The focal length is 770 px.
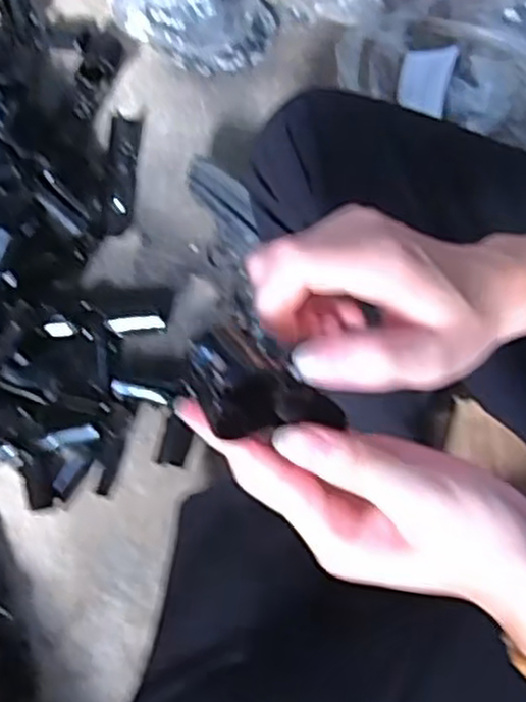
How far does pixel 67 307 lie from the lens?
698 mm

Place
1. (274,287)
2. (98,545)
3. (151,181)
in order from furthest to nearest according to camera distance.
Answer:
(151,181) → (98,545) → (274,287)

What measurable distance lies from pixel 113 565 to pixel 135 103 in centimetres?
44.8

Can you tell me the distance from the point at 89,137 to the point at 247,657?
50.3 centimetres

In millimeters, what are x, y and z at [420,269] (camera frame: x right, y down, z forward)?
(65, -33, 316)

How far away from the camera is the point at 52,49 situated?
765 mm

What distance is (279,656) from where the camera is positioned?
518 mm

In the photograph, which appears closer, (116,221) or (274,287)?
(274,287)

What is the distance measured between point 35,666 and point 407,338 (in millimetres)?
523

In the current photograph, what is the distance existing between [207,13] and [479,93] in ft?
0.832

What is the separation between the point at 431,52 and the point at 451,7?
54 mm

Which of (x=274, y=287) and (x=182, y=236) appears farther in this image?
(x=182, y=236)

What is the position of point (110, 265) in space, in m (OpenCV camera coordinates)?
(-0.146, -0.082, 0.733)

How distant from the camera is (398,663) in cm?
51.1

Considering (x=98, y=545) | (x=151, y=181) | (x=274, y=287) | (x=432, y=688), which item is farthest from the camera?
(x=151, y=181)

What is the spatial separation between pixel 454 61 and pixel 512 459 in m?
0.369

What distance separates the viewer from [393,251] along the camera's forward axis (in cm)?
30.9

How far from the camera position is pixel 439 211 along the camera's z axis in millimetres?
525

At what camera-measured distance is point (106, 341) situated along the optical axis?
2.312 feet

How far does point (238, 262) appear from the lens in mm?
690

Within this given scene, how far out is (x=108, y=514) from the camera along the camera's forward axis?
693 mm

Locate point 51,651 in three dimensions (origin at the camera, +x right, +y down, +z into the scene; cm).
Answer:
(-18.3, 25.8, 68.5)

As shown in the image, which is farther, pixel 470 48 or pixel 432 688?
pixel 470 48
